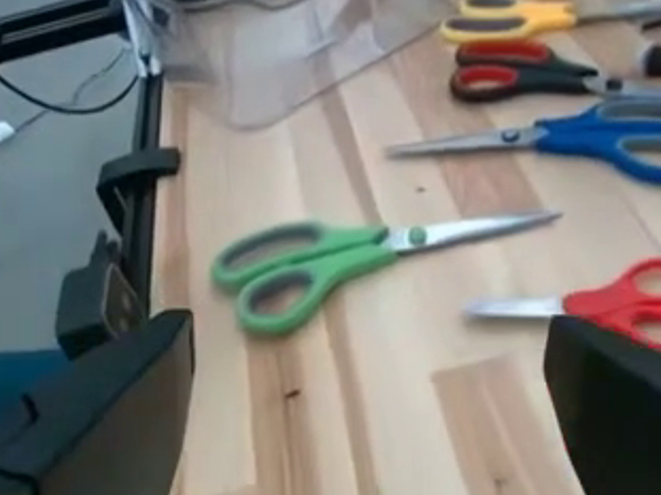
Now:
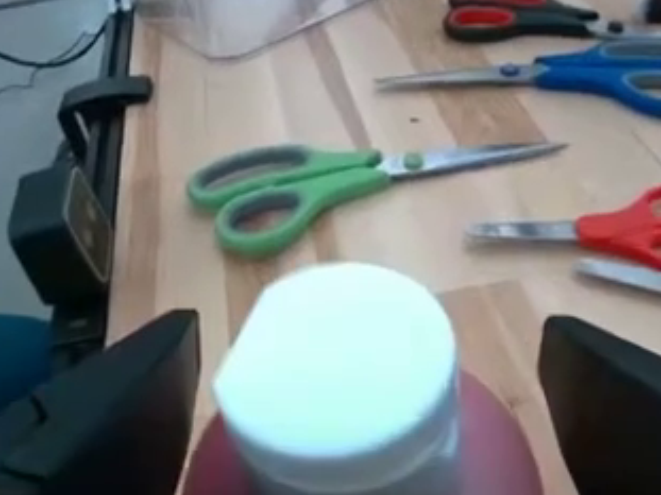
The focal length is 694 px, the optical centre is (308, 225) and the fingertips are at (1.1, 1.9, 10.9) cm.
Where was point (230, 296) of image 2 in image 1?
[252, 378]
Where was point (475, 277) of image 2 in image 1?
[468, 354]
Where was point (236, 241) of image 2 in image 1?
[255, 323]
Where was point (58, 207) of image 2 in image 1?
[96, 306]
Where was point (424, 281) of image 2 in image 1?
[422, 360]
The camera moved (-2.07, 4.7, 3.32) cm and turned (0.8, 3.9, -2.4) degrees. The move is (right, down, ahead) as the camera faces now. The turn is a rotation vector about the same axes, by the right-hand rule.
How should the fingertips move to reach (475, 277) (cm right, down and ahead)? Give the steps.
Match in image 1: (468, 354)
Lens distortion: small
With the camera's turn undone = (468, 354) rotated by (-0.8, -3.9, 2.4) degrees = (414, 368)
Parallax in y = 368 − 277 = 91 px
Pixels from centre = 368 − 225 = 143 px
Depth = (focal length × move down − pixels from centre × move ahead) / parallax = (694 × 4.7 − 143 × 3.32) / 91 = (3261.8 − 474.76) / 91 = 2787.04 / 91 = 30.6 cm
Right of the camera = (x − centre x) × depth / focal length = (475 − 308) × 30.6 / 694 = 7.4 cm
Down from the camera = (y − centre y) × depth / focal length = (277 − 225) × 30.6 / 694 = 2.3 cm
From the fingertips = (right, down, depth) − fingertips = (7.4, 2.3, 30.6) − (1.1, 1.9, 10.9) = (6.3, 0.4, 19.7) cm
Is that point where the fingertips would close? no
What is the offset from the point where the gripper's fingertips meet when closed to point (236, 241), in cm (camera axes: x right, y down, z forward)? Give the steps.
Match in image 1: (255, 323)
Lens distortion: small
With the camera's turn undone = (255, 323) rotated by (-0.8, -3.9, 2.4) degrees = (203, 330)
Parallax in y = 330 − 241 = 89 px
Pixels from centre = 330 − 225 = 105 px
Depth = (focal length × move down − pixels from centre × move ahead) / parallax = (694 × 4.7 − 105 × 3.32) / 89 = (3261.8 − 348.6) / 89 = 2913.2 / 89 = 32.7 cm
Right of the camera = (x − centre x) × depth / focal length = (236 − 308) × 32.7 / 694 = -3.4 cm
Down from the camera = (y − centre y) × depth / focal length = (241 − 225) × 32.7 / 694 = 0.8 cm
From the fingertips = (right, down, depth) − fingertips = (-3.4, 0.8, 32.7) − (1.1, 1.9, 10.9) = (-4.5, -1.1, 21.8) cm
Is that point where the fingertips would close? no
